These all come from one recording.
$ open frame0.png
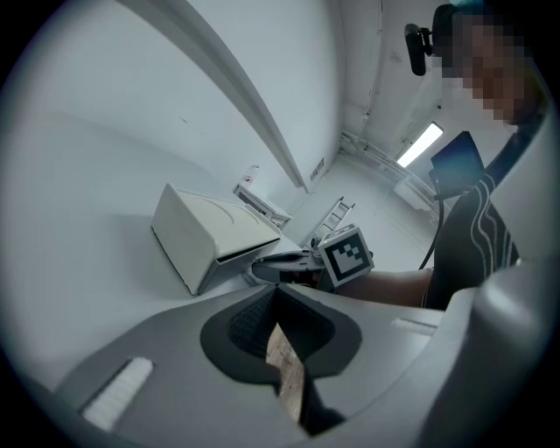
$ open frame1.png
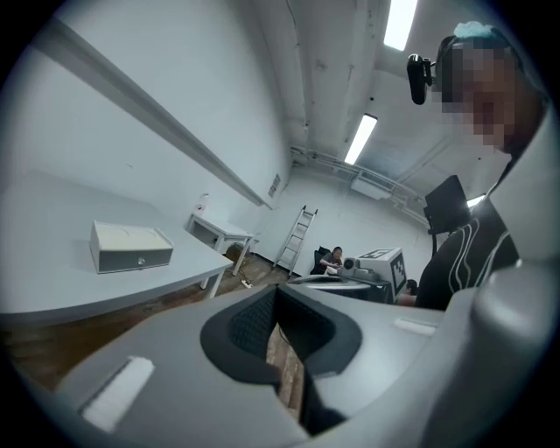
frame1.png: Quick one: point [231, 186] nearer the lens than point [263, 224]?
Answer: yes
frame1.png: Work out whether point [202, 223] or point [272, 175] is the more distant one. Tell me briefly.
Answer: Point [272, 175] is the more distant one.
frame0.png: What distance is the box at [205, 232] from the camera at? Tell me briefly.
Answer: Roughly 0.13m from the viewpoint.
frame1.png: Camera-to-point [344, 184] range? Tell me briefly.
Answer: That's 3.57m.
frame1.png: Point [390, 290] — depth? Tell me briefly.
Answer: 0.14m from the camera.
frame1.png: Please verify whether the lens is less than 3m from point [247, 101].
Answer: yes
